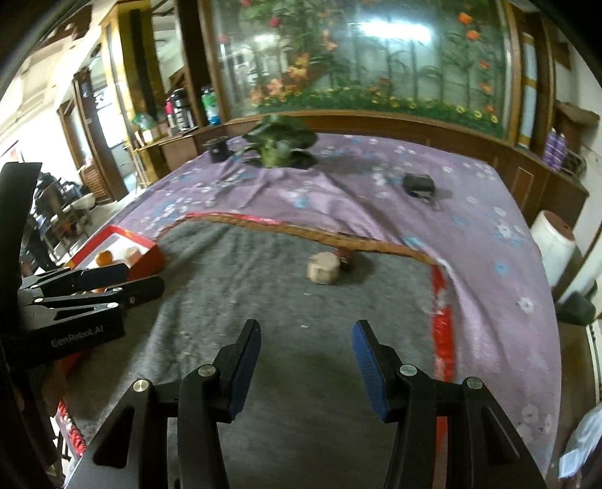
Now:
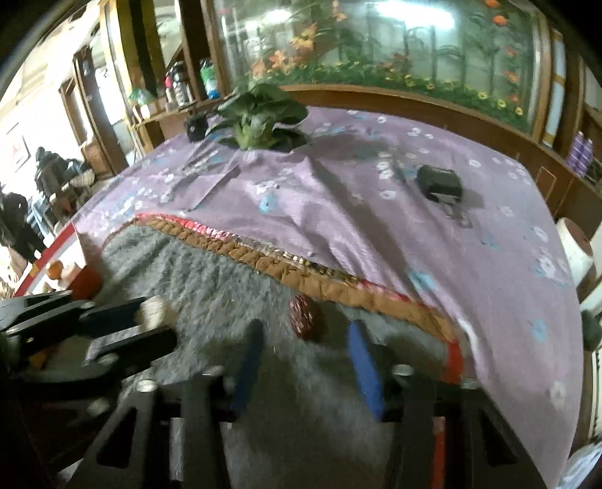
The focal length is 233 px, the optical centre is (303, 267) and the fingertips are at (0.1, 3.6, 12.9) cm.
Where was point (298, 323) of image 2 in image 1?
[341, 259]
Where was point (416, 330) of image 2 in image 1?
[410, 259]
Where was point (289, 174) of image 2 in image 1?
[311, 184]
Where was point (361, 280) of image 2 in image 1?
[373, 239]
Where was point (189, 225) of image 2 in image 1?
[245, 217]
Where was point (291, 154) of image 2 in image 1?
[310, 170]
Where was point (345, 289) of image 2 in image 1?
[365, 243]
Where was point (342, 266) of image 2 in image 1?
[359, 235]
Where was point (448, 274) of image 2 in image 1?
[428, 237]
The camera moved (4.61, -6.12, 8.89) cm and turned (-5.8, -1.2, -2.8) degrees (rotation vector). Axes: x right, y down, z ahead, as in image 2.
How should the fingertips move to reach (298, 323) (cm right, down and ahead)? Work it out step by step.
Match in image 1: (341, 259)
Lens distortion: small
Corrected for the turn = (341, 259) rotated by (5.8, 1.2, 2.8) degrees = (347, 237)
Disparity in y = 237 - 323 = -86 px
Pixels from centre = 237 - 267 = -30 px
Depth = (focal length × move down - pixels from centre × move ahead) / disparity = (233 × (-6.12) - (-30) × 8.89) / (-86) = (-1425.96 - (-266.7)) / (-86) = -1159.26 / (-86) = 13.5 cm
Right of the camera ≈ -0.3 cm
Down from the camera ≈ 3.4 cm
Offset = (right, down, depth) - fingertips = (-0.3, 3.4, 13.5) - (0.1, 3.6, 12.9) = (-0.4, -0.2, 0.6) cm
Between the fingers? maybe
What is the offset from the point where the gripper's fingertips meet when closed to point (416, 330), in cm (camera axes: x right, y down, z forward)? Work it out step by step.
Match in image 1: (410, 259)
Lens distortion: too large to triangulate
Depth ≈ 12.3 cm
Right of the camera ≈ 6.7 cm
Down from the camera ≈ 3.8 cm
Offset = (right, down, depth) - fingertips = (6.7, 3.8, 12.3) - (0.1, 3.6, 12.9) = (6.6, 0.2, -0.6) cm
Between the fingers? no
